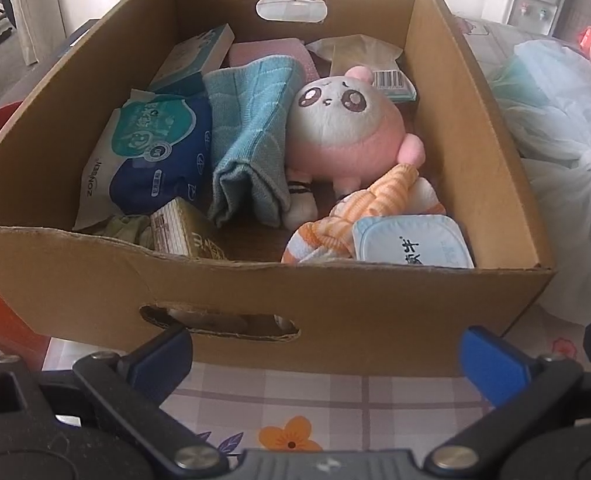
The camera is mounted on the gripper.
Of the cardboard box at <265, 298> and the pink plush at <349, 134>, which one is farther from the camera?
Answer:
pink plush
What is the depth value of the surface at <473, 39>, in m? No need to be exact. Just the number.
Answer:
0.56
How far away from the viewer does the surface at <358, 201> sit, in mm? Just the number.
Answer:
253
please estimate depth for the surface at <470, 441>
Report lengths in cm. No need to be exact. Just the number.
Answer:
6
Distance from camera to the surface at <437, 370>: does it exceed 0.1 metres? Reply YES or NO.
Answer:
YES.
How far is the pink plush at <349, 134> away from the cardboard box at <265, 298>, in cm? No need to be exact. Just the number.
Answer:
16
